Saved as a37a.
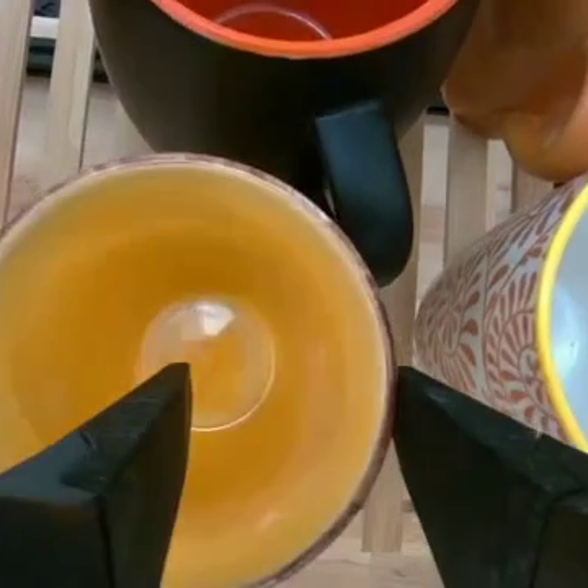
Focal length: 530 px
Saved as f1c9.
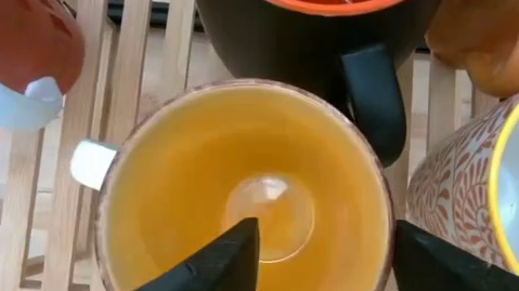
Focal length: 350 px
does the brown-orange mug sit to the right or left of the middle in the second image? right
